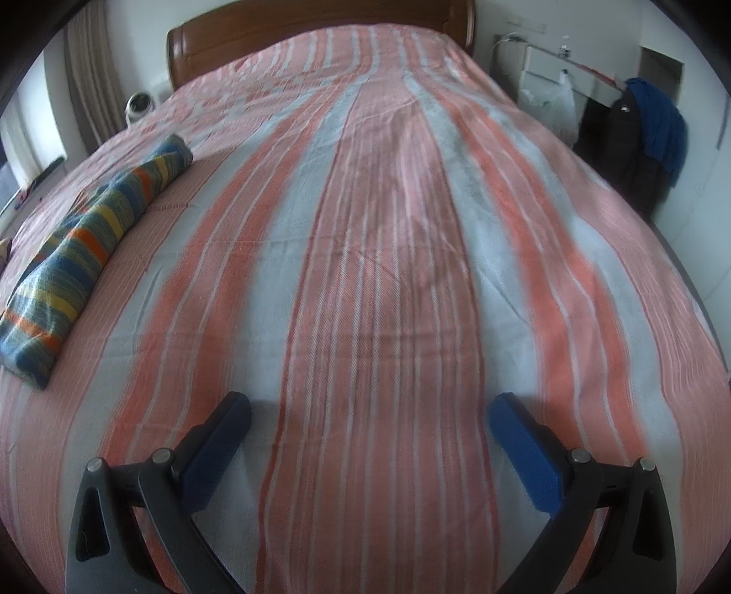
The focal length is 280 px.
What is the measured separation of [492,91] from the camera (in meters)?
0.701

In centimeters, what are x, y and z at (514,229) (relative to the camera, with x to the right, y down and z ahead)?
(8.2, -4.7, 14.0)

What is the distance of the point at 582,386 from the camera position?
3.45 inches

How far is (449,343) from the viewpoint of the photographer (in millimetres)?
108

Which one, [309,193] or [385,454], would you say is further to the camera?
[309,193]

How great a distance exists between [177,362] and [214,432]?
51 millimetres

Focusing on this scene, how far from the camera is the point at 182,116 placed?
0.461 metres

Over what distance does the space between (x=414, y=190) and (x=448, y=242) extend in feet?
0.166

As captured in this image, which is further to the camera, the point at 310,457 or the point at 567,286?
the point at 567,286

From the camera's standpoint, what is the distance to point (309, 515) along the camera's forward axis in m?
0.074

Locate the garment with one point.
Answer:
(87, 255)

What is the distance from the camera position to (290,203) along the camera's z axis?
167mm

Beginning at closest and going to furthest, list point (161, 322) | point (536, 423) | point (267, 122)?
point (536, 423)
point (161, 322)
point (267, 122)

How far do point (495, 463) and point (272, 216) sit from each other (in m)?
0.170

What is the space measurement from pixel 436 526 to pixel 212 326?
0.398ft

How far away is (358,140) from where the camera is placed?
0.217 metres

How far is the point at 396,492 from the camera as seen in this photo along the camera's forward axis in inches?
3.11

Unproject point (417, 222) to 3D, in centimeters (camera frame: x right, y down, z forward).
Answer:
(2.6, -4.9, 14.6)
